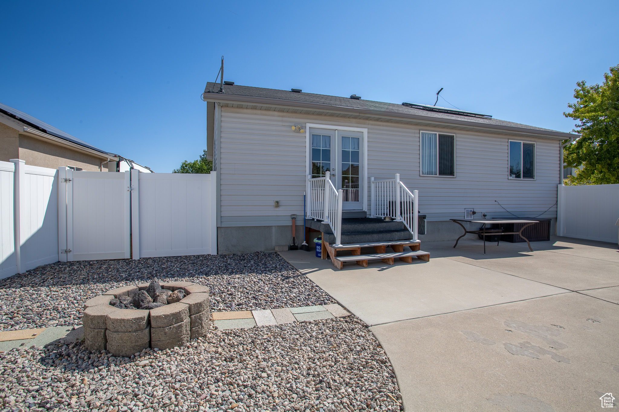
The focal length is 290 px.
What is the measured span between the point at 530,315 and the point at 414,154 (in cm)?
503

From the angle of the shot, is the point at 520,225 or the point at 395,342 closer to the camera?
the point at 395,342

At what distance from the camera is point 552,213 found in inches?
343

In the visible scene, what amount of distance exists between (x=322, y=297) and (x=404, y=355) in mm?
1412

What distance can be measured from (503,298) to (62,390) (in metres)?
3.92

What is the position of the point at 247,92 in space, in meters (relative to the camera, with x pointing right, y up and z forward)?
(-1.46, 2.65, 6.75)

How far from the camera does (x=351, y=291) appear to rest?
3.53 m

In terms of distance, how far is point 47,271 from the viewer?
4270 mm

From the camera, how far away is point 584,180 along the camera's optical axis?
12641mm

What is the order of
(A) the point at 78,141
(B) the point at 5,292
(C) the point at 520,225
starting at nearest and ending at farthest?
1. (B) the point at 5,292
2. (C) the point at 520,225
3. (A) the point at 78,141

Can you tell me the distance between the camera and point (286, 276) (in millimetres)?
4246

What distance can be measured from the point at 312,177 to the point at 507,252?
177 inches

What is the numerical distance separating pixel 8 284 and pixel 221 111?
13.4 feet

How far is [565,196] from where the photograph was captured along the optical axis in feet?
28.2

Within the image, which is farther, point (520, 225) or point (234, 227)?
point (520, 225)

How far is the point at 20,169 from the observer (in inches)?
158

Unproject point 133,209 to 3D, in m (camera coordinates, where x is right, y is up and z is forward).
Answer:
(-3.13, -0.06, 5.15)

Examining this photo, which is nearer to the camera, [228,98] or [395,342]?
[395,342]

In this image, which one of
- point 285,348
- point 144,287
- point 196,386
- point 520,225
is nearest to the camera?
point 196,386

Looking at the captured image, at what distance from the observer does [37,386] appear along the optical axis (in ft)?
5.42

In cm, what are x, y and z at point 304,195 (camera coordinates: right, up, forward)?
(-11, 24, 627)

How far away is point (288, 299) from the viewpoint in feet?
10.7

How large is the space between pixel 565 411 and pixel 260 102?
5.62 metres
